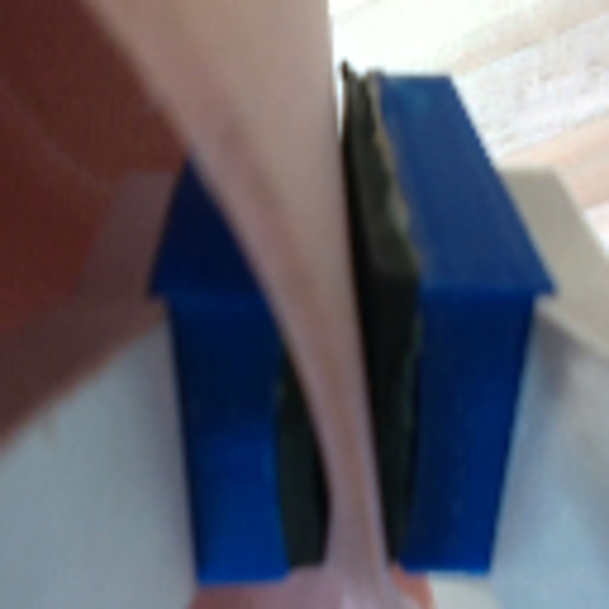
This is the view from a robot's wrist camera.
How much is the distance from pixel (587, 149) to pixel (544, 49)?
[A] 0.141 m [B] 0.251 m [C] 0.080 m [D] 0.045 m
[D] 0.045 m
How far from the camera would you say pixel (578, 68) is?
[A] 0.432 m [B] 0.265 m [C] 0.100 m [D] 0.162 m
[B] 0.265 m
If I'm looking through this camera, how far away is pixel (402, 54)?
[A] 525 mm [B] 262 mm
[B] 262 mm
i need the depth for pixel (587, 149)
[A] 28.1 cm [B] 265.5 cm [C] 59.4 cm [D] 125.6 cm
[A] 28.1 cm
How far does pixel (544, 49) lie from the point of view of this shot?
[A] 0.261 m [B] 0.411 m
[A] 0.261 m
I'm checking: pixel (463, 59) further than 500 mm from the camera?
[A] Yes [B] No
[B] No
